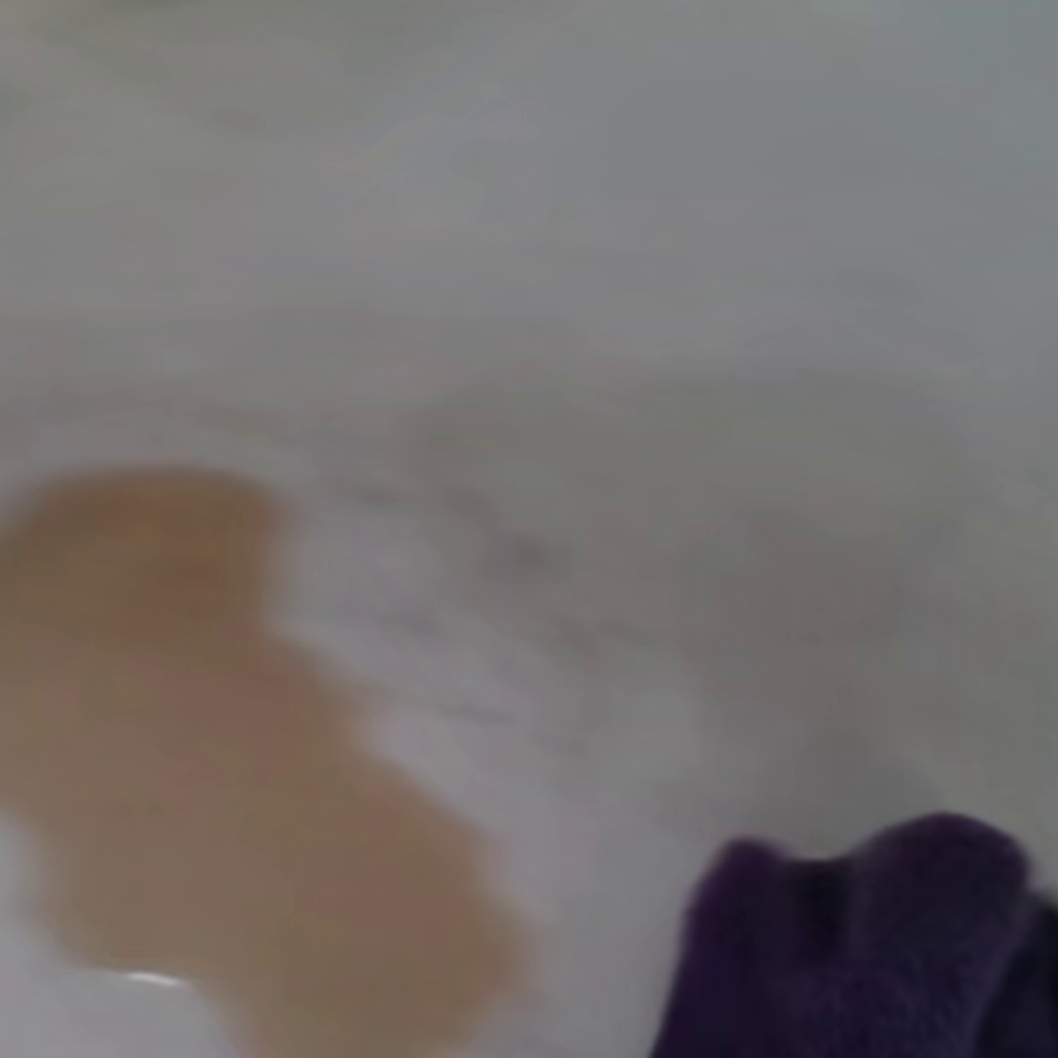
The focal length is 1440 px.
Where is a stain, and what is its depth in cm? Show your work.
Position in the image: (230, 848)
Endpoints: (42, 890), (358, 701)
Size in the image = √((358 - 42)² + (890 - 701)²) = 368 px
Physical size ≈ 5.9 cm
Depth = focal length · physical size / size in the image = 1440 · 5.9 / 368 = 23.1 cm
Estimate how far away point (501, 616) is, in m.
0.261
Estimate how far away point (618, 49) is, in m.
0.342
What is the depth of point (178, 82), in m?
0.341
